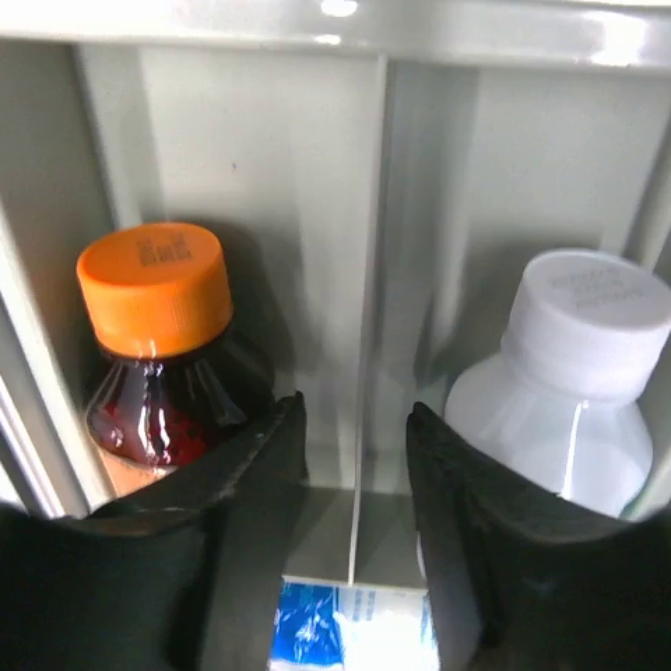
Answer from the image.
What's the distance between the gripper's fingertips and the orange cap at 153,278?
2.7 inches from the fingertips.
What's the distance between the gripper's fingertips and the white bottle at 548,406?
2.4 inches from the fingertips.
